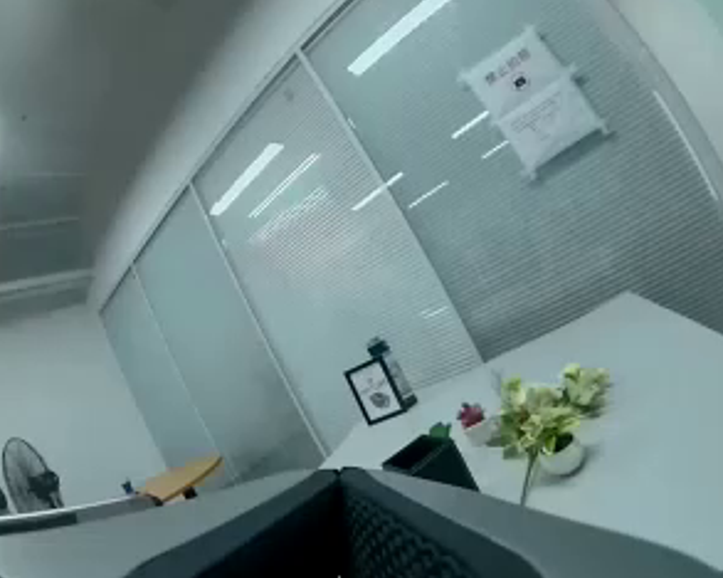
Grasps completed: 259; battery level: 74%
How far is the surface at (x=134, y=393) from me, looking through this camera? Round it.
Around 11 feet

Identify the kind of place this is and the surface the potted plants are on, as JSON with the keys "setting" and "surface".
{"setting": "indoor office-like room", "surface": "white tabletop"}

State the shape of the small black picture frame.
The picture frame is rectangular.

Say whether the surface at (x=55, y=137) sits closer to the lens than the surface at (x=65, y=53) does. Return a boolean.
False

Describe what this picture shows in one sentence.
A tilted view of an office-like room shows a white table with potted plants, a small black-framed picture and a dark container, in front of a glass partition with a paper notice taped to it.

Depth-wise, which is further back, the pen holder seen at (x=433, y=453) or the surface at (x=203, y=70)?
The surface at (x=203, y=70)

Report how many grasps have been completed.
259 grasps have been completed.

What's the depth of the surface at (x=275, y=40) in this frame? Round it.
Around 6 feet

